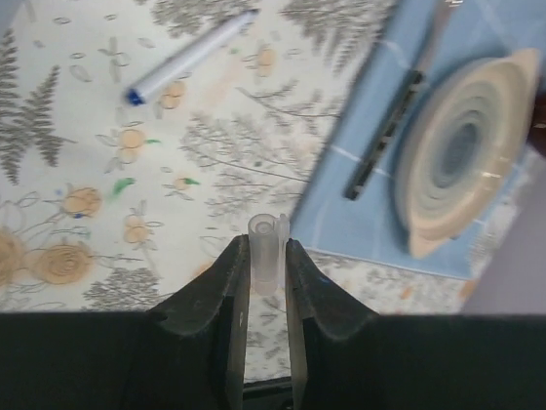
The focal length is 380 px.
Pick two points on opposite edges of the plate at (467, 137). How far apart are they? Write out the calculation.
Physical size ≈ 19.6 cm
Edges: (408, 246), (512, 53)
Size in pixels = sqrt((512 - 408)^2 + (246 - 53)^2) = 219 px
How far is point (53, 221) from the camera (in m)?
0.20
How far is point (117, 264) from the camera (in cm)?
23.7
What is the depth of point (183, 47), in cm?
20.4
